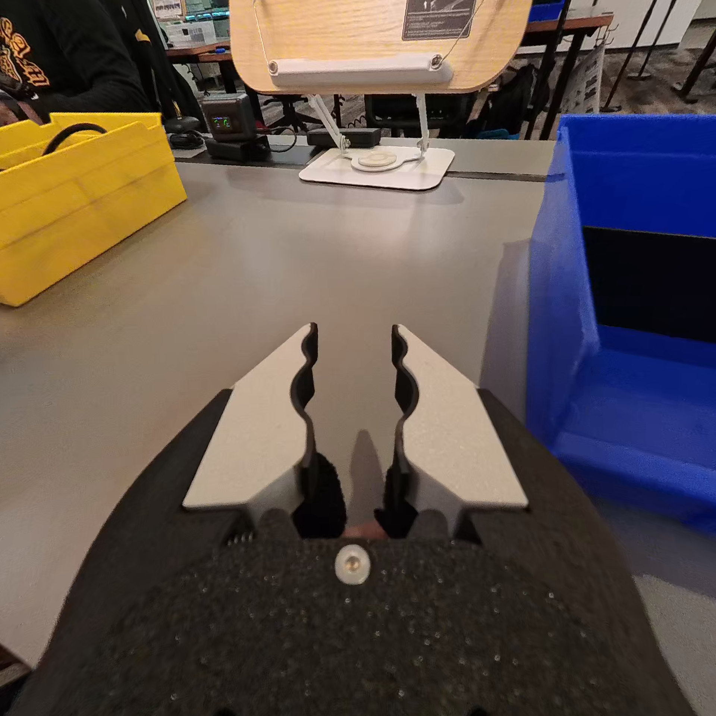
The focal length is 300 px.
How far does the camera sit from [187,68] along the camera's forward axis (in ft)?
10.26

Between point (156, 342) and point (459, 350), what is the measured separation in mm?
258

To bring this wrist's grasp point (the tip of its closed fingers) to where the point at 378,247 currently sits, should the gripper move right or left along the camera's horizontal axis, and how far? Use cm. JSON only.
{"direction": "right", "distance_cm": 2.4}

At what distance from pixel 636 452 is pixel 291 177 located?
546 millimetres

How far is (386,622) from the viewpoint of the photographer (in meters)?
0.04

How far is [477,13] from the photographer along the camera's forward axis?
11.73 inches

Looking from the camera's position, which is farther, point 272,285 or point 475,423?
point 272,285

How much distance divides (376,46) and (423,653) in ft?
1.58

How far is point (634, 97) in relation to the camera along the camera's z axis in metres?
2.98

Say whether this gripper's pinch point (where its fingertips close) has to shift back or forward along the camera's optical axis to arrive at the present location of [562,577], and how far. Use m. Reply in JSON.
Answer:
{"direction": "back", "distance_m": 0.101}

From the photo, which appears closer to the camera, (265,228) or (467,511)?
(467,511)

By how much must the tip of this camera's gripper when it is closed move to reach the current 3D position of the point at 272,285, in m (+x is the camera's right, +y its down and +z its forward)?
(-0.086, -0.058, 0.153)

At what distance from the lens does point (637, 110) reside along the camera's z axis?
2.70 m

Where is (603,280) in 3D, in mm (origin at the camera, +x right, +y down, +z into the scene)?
(170, -54, 208)

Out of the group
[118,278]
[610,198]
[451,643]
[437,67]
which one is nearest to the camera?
[451,643]

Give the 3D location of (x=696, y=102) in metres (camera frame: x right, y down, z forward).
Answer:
(3.039, -2.290, 2.695)

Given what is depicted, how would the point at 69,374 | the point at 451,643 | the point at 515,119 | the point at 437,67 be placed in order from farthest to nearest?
the point at 515,119 > the point at 437,67 > the point at 69,374 > the point at 451,643

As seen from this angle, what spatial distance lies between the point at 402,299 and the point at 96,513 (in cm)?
26.2

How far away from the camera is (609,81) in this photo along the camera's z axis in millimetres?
3334

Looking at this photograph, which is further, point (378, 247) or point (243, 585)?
point (378, 247)

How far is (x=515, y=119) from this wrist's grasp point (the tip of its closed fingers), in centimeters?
220.4

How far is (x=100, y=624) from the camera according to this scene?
0.152 feet

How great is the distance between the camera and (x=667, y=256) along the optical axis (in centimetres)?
18.3

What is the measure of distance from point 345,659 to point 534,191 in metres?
0.50

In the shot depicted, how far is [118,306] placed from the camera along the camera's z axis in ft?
0.99

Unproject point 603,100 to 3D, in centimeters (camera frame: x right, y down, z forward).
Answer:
(240.0, -252.4, 294.0)

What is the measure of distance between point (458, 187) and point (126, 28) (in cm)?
137.3
